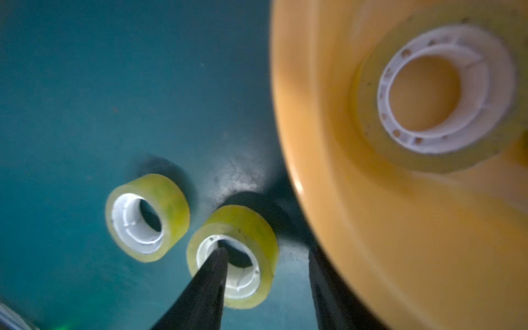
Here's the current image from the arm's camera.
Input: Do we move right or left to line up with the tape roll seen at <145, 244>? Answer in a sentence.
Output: With respect to the fingers, the tape roll seen at <145, 244> is located on the left.
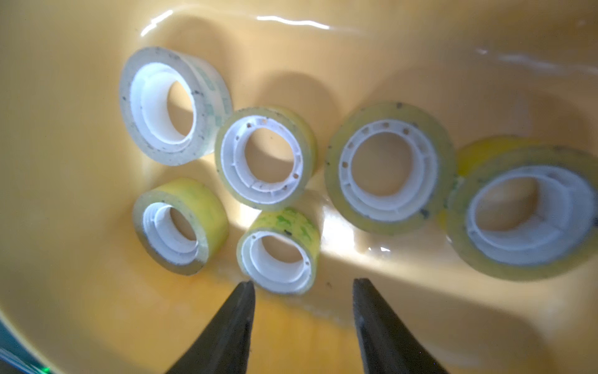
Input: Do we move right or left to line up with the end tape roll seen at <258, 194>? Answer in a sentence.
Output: With respect to the fingers, the end tape roll seen at <258, 194> is located on the left.
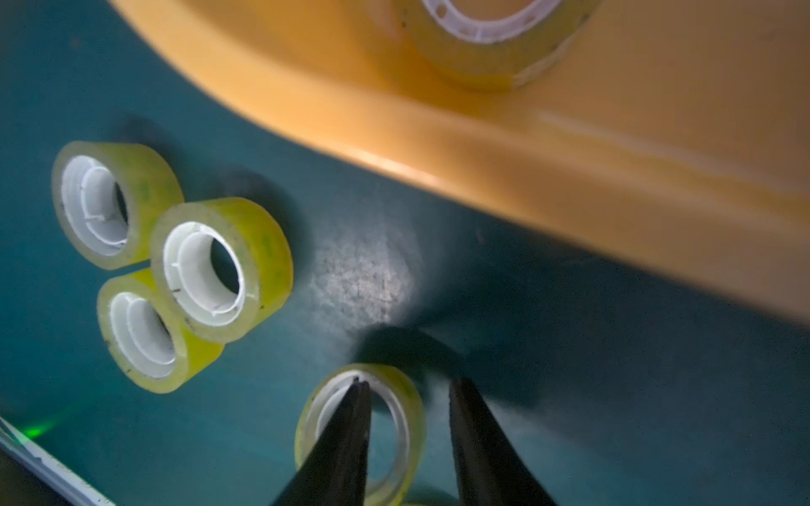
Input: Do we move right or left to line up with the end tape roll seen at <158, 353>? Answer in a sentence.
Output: With respect to the fingers, the end tape roll seen at <158, 353> is located on the left.
